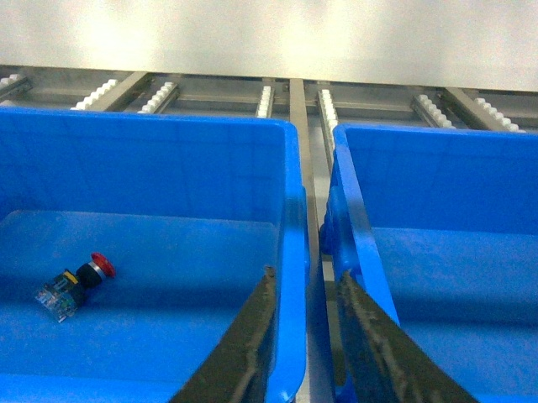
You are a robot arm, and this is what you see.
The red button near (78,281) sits 35.8 centimeters from the gripper's fingertips.
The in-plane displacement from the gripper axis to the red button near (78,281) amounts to 23.0 centimeters to the left and 18.3 centimeters down.
